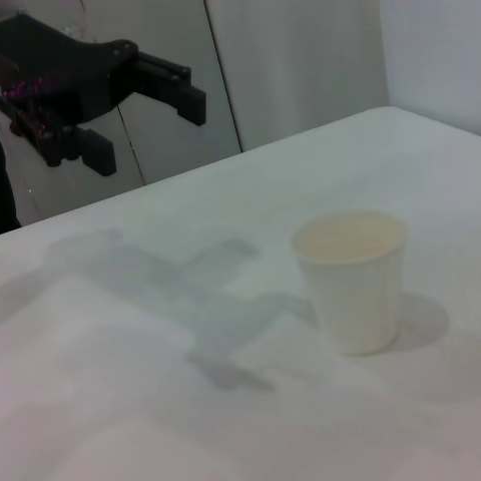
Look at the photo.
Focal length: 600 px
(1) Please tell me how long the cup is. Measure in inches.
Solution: 3.8 in
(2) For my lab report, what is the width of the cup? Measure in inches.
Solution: 2.3 in
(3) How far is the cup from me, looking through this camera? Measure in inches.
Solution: 14.4 in
